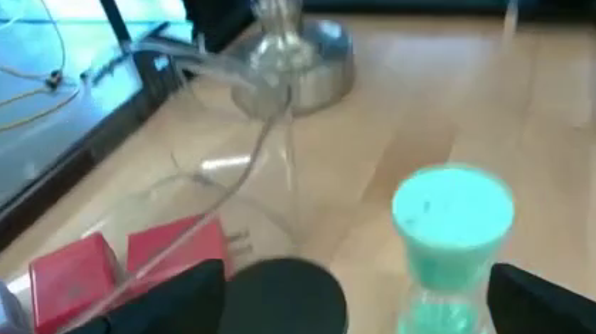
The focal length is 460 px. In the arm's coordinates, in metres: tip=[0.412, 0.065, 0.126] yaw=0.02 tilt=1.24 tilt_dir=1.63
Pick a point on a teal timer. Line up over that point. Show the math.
Teal timer: at (451, 270)
Where the gripper would land: below the image
Gap right in the image ≈ 0.037 m
Gap up in the image ≈ 0.043 m
Image right, in the arm's axes = (cos(yaw), sin(yaw)) = (cos(0.02), sin(0.02)) = (1.000, 0.020)
Image up, in the arm's axes = (-sin(yaw), cos(yaw)) = (-0.020, 1.000)
Move = gap right × image right + gap up × image up = 0.037 × (1.000, 0.020) + 0.043 × (-0.020, 1.000) = (0.036, 0.044) m
New position = tip + move = (0.412, 0.065) + (0.036, 0.044) = (0.448, 0.109) m
Length of the move = √(0.036² + 0.044²) = 0.057 m
Lined up before the move (within 0.02 m)? 0.057 ≥ 0.02, so no
